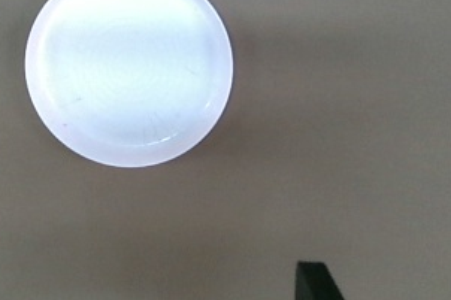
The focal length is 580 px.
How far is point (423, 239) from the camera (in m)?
0.563
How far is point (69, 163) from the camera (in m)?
0.552
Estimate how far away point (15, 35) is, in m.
0.529
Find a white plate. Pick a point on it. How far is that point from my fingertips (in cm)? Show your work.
Where the fingertips would meet: at (134, 276), depth ≈ 16.4 cm
White plate: at (127, 48), depth ≈ 52.6 cm
Forward = object depth − fingertip depth = 52.6 − 16.4 = 36.2 cm
Right of the fingertips ≈ -3.0 cm
Down from the fingertips ≈ -7.6 cm
Total distance = √(forward² + right² + down²) = √(36.2² + (-3.0)² + (-7.6)²) = 37.1 cm
